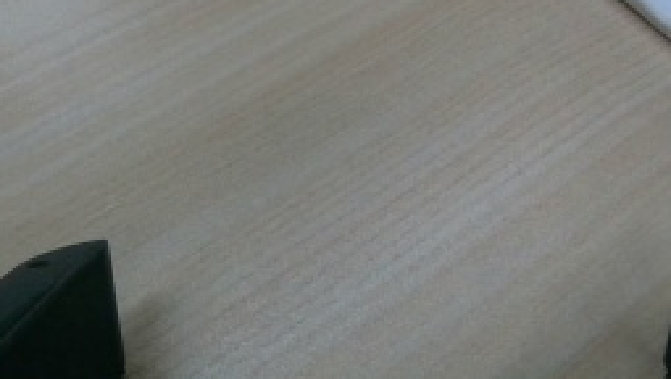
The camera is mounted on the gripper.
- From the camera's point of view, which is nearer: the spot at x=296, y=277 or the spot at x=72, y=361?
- The spot at x=72, y=361
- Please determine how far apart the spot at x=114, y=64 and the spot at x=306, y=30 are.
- 4.4 cm
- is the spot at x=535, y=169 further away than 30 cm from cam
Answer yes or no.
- No
